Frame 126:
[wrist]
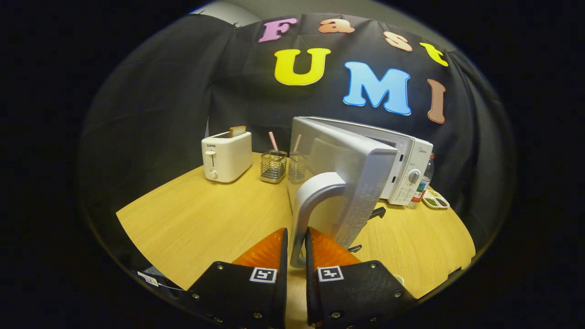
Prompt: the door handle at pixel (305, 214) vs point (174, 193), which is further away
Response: point (174, 193)

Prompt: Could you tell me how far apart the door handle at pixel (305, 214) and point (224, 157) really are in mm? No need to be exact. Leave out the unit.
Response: 390

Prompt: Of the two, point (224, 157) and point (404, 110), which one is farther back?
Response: point (404, 110)

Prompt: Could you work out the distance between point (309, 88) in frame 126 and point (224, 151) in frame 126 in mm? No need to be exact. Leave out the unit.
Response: 549

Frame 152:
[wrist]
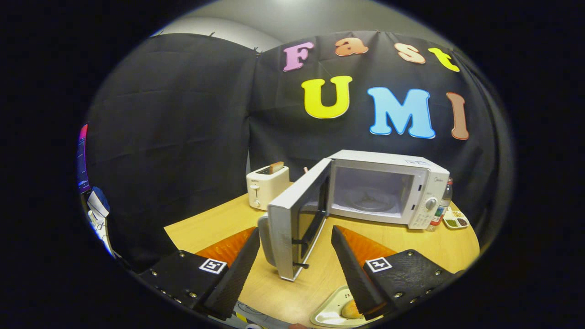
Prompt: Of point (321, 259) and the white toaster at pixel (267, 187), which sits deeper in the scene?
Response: white toaster at pixel (267, 187)

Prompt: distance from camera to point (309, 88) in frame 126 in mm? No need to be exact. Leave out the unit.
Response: 650

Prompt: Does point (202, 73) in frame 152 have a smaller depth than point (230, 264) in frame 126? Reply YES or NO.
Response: NO

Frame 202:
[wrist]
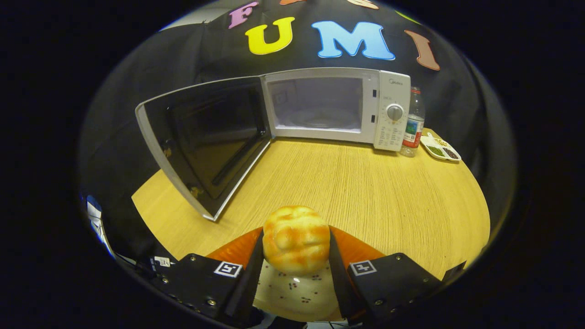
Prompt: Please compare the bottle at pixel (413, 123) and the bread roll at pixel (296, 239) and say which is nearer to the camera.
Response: bread roll

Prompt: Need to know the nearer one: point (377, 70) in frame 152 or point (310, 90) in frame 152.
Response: point (377, 70) in frame 152

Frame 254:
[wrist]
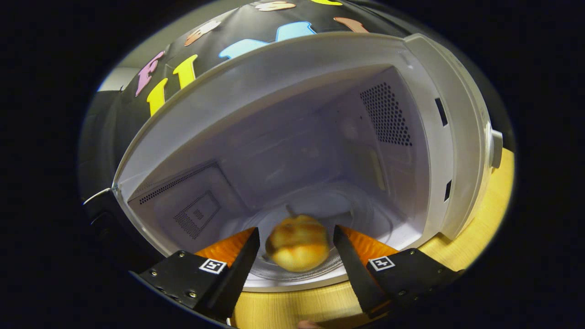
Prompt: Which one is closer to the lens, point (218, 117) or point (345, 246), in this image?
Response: point (218, 117)

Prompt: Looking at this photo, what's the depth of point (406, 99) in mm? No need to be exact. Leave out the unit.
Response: 68

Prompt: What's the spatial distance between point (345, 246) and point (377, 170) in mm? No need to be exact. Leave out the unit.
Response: 108

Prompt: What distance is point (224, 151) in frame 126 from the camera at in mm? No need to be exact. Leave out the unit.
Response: 415

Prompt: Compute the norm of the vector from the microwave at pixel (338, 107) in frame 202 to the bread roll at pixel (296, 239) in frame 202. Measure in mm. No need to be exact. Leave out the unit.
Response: 386

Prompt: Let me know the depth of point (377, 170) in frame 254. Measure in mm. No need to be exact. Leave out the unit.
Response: 162

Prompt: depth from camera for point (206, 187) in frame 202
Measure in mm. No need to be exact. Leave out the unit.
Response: 209

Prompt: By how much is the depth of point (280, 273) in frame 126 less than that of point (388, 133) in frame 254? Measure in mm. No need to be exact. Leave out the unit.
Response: 42

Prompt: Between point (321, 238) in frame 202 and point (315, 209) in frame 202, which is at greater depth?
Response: point (315, 209) in frame 202

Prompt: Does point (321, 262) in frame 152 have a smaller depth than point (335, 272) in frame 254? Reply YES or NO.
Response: NO

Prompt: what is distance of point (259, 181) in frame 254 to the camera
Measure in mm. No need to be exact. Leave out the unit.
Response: 321

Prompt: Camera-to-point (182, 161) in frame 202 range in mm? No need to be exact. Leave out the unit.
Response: 158

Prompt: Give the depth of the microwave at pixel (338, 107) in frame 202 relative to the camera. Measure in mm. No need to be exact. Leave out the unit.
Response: 367

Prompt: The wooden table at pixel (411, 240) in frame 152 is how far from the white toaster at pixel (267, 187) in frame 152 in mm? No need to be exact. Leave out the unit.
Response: 545

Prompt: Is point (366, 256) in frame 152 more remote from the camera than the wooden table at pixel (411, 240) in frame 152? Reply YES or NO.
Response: NO

